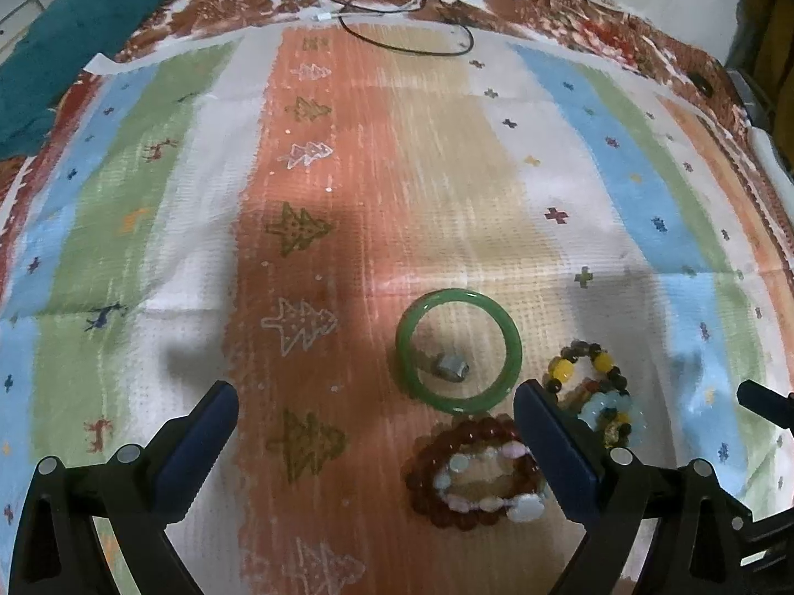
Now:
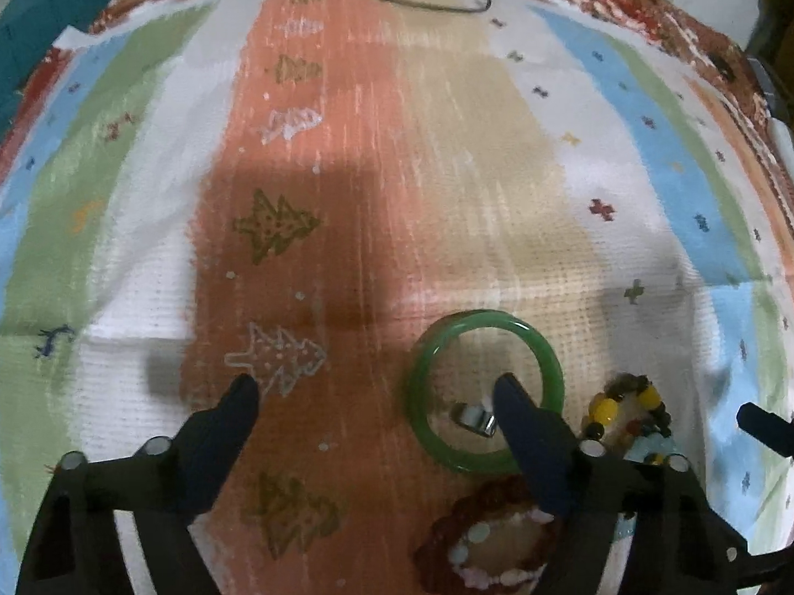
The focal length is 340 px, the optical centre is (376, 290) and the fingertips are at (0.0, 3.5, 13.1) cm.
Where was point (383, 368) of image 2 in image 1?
[380, 330]
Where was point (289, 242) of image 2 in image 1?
[310, 241]
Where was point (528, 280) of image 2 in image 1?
[489, 266]
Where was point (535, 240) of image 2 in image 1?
[496, 239]
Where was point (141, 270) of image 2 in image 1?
[192, 258]
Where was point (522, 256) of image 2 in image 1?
[484, 250]
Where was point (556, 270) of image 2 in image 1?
[512, 260]
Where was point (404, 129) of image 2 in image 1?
[396, 160]
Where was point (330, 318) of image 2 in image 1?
[341, 293]
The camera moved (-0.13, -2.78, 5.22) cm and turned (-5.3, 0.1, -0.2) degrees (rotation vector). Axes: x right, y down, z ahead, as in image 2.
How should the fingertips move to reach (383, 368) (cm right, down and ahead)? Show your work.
Same point in image 1: (380, 330)
Lens distortion: small
With the camera's turn undone = (380, 330) rotated by (5.3, -0.1, 0.2) degrees = (379, 298)
Disparity in y = 298 − 368 = -70 px
Pixels from centre = 298 − 290 = 8 px
Depth = (focal length × move down − pixels from centre × move ahead) ÷ disparity = (340 × (-2.78) − 8 × 5.22) ÷ (-70) = (-945.2 − 41.76) ÷ (-70) = -986.96 ÷ (-70) = 14.1 cm
Right of the camera = (x − centre x) × depth ÷ focal length = (383 − 376) × 14.1 ÷ 340 = 0.3 cm
Down from the camera = (y − centre y) × depth ÷ focal length = (368 − 290) × 14.1 ÷ 340 = 3.2 cm
From the fingertips = (right, down, depth) − fingertips = (0.3, 3.2, 14.1) − (0.0, 3.5, 13.1) = (0.3, -0.3, 1.0) cm
If I closed now, would that point be between the fingertips? maybe
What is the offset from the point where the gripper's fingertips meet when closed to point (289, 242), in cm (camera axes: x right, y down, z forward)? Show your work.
Same point in image 1: (310, 241)
Lens distortion: small
With the camera's turn undone = (310, 241) rotated by (5.3, -0.1, 0.2) degrees = (308, 208)
Disparity in y = 208 − 242 = -34 px
Pixels from centre = 208 − 290 = -82 px
Depth = (focal length × move down − pixels from centre × move ahead) ÷ disparity = (340 × (-2.78) − (-82) × 5.22) ÷ (-34) = (-945.2 − (-428.04)) ÷ (-34) = -517.16 ÷ (-34) = 15.2 cm
Right of the camera = (x − centre x) × depth ÷ focal length = (289 − 376) × 15.2 ÷ 340 = -3.9 cm
Down from the camera = (y − centre y) × depth ÷ focal length = (242 − 290) × 15.2 ÷ 340 = -2.1 cm
From the fingertips = (right, down, depth) − fingertips = (-3.9, -2.1, 15.2) − (0.0, 3.5, 13.1) = (-3.9, -5.6, 2.1) cm
If I closed now, would that point be between the fingertips? no
